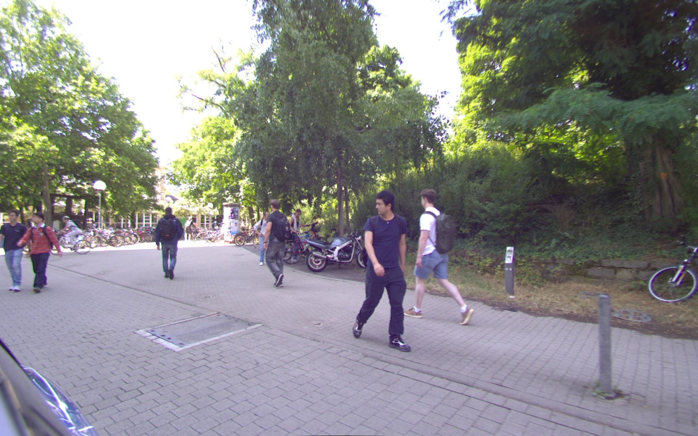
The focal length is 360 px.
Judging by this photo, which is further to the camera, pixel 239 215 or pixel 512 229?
pixel 239 215

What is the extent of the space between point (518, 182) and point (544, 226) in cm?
114

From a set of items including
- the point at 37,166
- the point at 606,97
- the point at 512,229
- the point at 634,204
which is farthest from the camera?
the point at 37,166

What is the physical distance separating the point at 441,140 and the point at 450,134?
3.52ft

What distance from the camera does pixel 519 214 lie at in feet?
26.0

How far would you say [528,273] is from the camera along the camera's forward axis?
711 centimetres

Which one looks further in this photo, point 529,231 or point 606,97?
point 529,231

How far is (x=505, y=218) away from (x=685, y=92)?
3.88m

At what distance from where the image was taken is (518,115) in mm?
5615

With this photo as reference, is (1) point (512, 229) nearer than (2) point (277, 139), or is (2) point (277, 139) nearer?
(1) point (512, 229)

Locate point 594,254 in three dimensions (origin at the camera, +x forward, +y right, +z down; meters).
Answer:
(6.40, 4.43, 0.65)

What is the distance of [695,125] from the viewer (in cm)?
614

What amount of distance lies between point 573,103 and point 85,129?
35597mm

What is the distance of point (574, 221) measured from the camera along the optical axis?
7.31 metres

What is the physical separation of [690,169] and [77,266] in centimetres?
1590

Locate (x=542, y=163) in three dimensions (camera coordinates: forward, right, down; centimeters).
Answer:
(825, 453, -118)

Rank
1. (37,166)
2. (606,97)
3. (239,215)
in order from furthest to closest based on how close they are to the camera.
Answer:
(37,166), (239,215), (606,97)

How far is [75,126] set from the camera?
29440mm

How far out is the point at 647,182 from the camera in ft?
22.1

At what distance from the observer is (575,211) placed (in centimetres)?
784

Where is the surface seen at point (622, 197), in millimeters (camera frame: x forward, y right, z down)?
(7660, 5902, -408)

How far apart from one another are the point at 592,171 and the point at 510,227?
10.8ft

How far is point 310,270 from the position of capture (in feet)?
31.1
